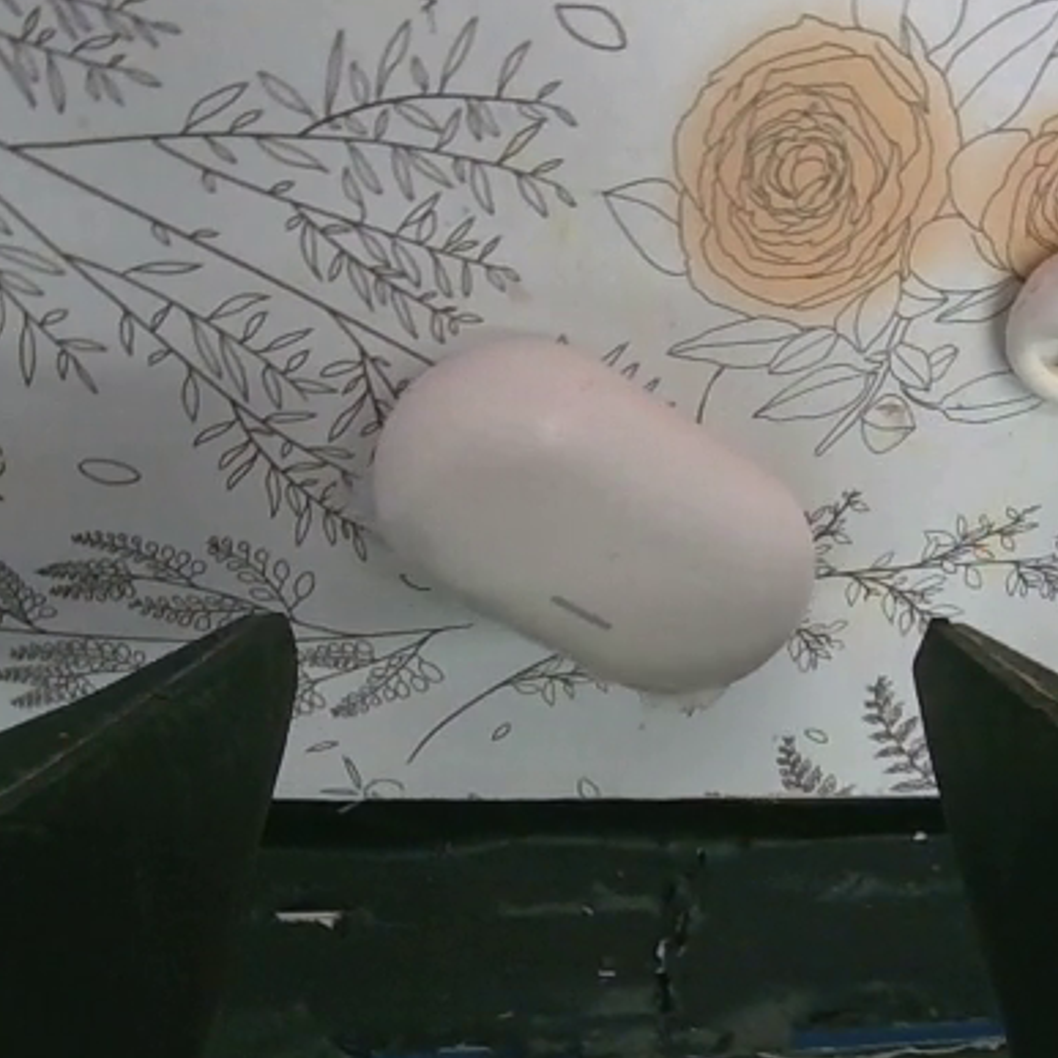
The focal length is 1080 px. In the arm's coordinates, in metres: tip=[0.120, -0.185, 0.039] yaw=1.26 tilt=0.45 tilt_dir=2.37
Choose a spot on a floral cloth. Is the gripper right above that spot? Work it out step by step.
Floral cloth: pixel (170, 127)
Going straight down, the gripper lands at: (603, 643)
Error right in the image ~ -0.050 m
Error up in the image ~ 0.067 m
Image right, in the arm's axes = (cos(yaw), sin(yaw)) = (cos(1.26), sin(1.26)) = (0.306, 0.952)
Image up, in the arm's axes = (-sin(yaw), cos(yaw)) = (-0.952, 0.306)
Move = error right * image right + error up * image up = -0.050 * (0.306, 0.952) + 0.067 * (-0.952, 0.306) = (-0.079, -0.027) m
Goal = tip + move = (0.120, -0.185) + (-0.079, -0.027) = (0.041, -0.212) m
Length of the move = sqrt((-0.079)**2 + (-0.027)**2) = 0.083 m
Lined up (within 0.02 m)? 0.083 >= 0.02, so no
